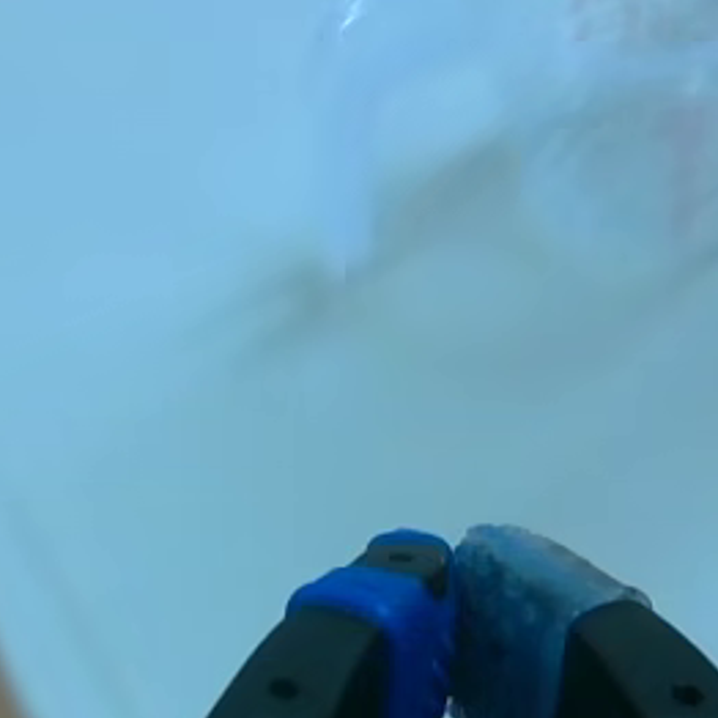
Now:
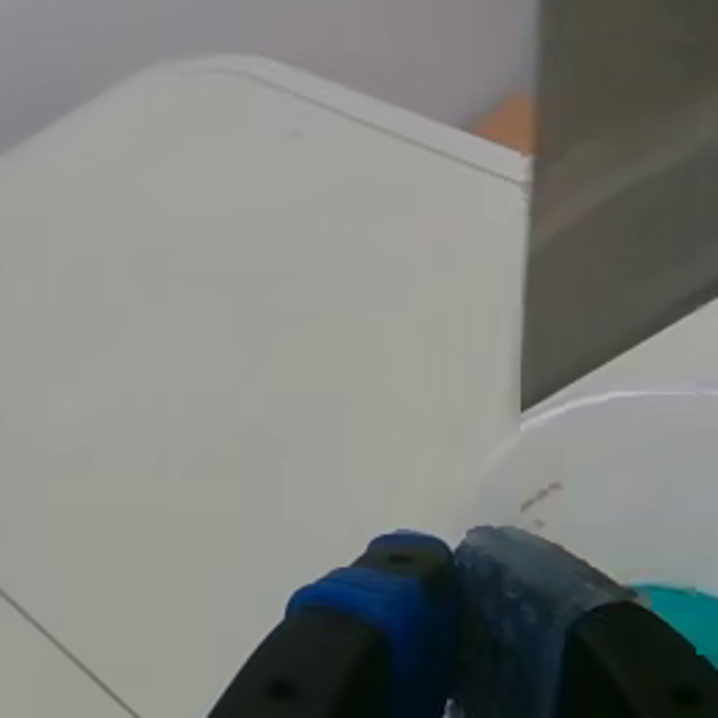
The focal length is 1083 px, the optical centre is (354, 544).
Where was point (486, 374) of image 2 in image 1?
out of view
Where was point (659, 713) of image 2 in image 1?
on the gripper
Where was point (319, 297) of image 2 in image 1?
out of view
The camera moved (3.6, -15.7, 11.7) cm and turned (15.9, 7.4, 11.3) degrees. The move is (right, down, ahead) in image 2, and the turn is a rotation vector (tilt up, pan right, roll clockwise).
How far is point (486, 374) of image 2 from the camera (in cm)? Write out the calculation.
Same point in image 1: out of view, so can't triangulate
Estimated depth ≈ 38.2 cm
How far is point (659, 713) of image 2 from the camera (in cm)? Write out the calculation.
Same point in image 1: it moves with the camera, so can't triangulate
Estimated depth ≈ 7.8 cm
